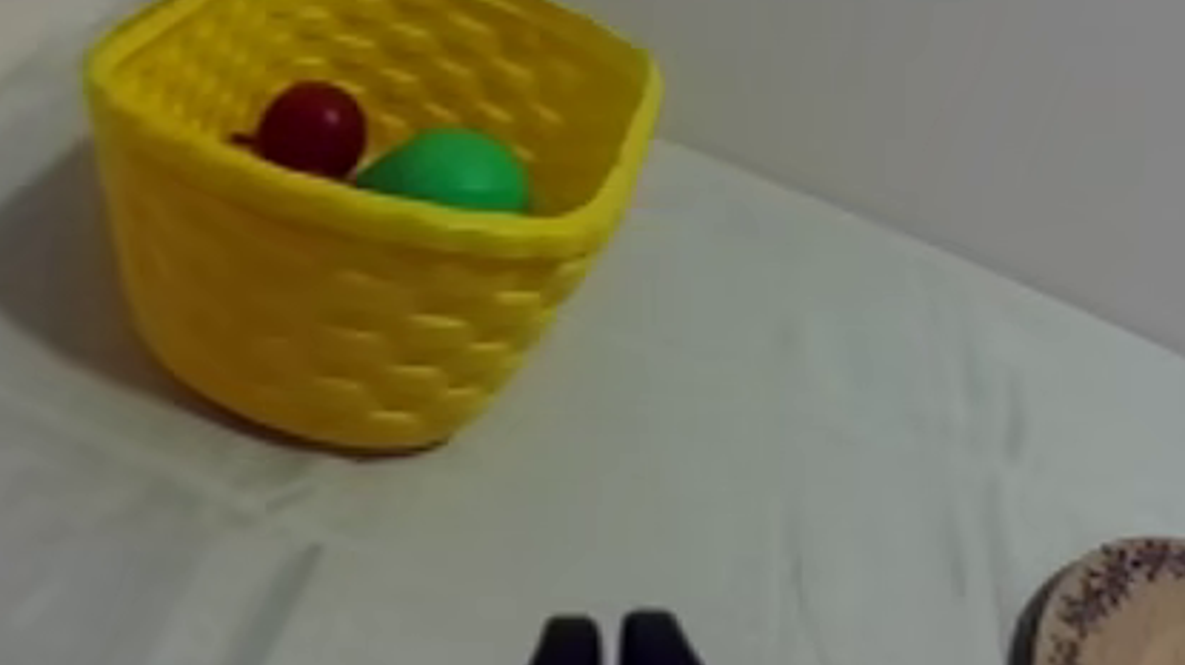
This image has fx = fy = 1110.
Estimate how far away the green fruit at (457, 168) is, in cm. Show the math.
Real size ≈ 6.2 cm
Edge pixels: (374, 160), (527, 176)
Size in the image = √((527 - 374)² + (176 - 160)²) = 154 px
Depth = focal length · real size / size in the image = 1110 · 6.2 / 154 = 44.7 cm
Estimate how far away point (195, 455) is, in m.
0.357
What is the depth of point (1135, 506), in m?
0.478
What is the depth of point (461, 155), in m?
0.418
